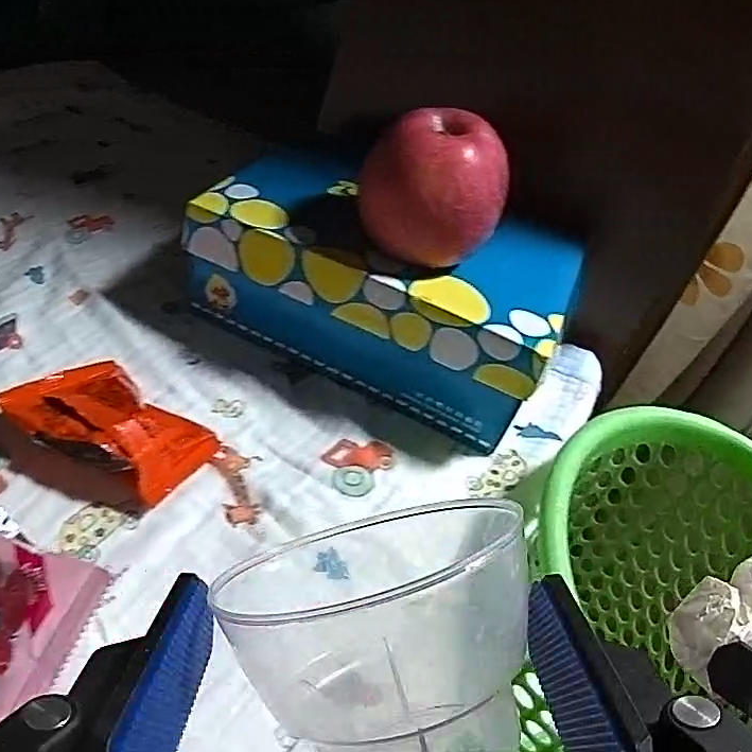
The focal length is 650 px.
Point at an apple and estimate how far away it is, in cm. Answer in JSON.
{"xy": [434, 181], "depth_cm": 30.9}
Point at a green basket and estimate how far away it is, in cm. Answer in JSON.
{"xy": [659, 503], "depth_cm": 42.7}
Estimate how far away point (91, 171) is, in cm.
51.1
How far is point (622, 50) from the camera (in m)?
0.348
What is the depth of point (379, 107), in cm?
45.3
